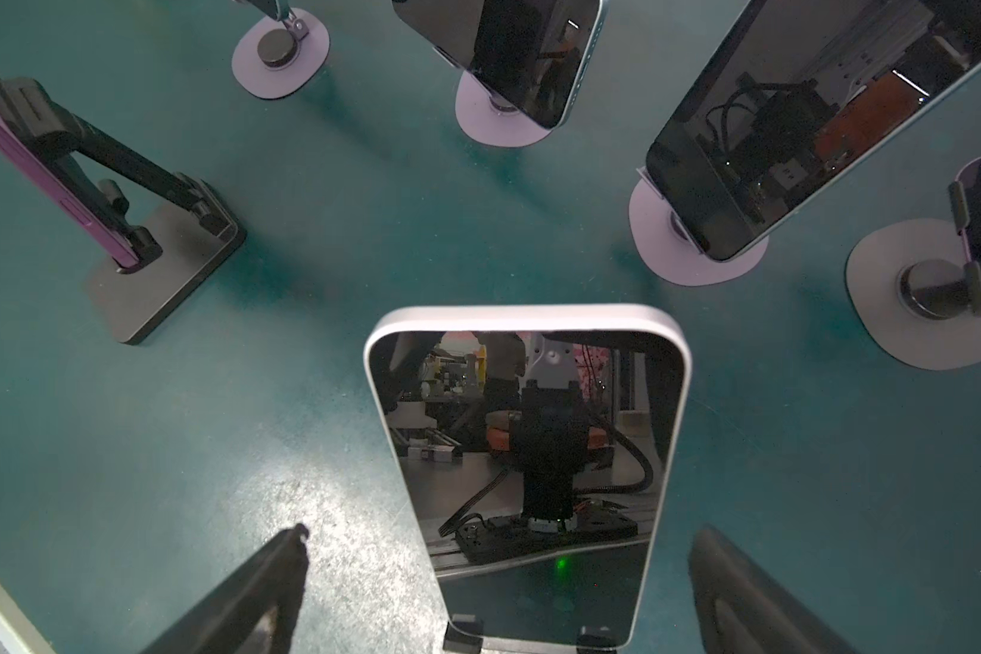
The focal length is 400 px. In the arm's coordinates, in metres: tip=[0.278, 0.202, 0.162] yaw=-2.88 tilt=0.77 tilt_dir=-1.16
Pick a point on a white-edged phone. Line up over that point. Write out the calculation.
White-edged phone: pixel (529, 472)
Going straight down, the gripper lands at: (506, 528)
Error right in the image: about 0.009 m
Error up in the image: about 0.016 m
Image right, in the arm's axes = (cos(yaw), sin(yaw)) = (cos(-2.88), sin(-2.88)) = (-0.966, -0.259)
Image up, in the arm's axes = (-sin(yaw), cos(yaw)) = (0.259, -0.966)
Move = error right * image right + error up * image up = 0.009 * (-0.966, -0.259) + 0.016 * (0.259, -0.966) = (-0.005, -0.018) m
Goal = tip + move = (0.278, 0.202) + (-0.005, -0.018) = (0.273, 0.184) m
Length of the move = sqrt((-0.005)^2 + (-0.018)^2) = 0.019 m
Lined up before moving (within 0.02 m)? 0.019 < 0.02, so yes
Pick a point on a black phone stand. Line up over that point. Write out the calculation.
Black phone stand: pixel (592, 649)
Going straight down, the gripper lands at: (506, 528)
Error right in the image: about 0.026 m
Error up in the image: about -0.049 m
Image right, in the arm's axes = (cos(yaw), sin(yaw)) = (cos(-2.88), sin(-2.88)) = (-0.966, -0.259)
Image up, in the arm's axes = (-sin(yaw), cos(yaw)) = (0.259, -0.966)
Move = error right * image right + error up * image up = 0.026 * (-0.966, -0.259) + (-0.049) * (0.259, -0.966) = (-0.038, 0.041) m
Goal = tip + move = (0.278, 0.202) + (-0.038, 0.041) = (0.240, 0.243) m
Length of the move = sqrt((-0.038)^2 + 0.041^2) = 0.056 m
Lined up before moving (within 0.02 m)? 0.056 >= 0.02, so no
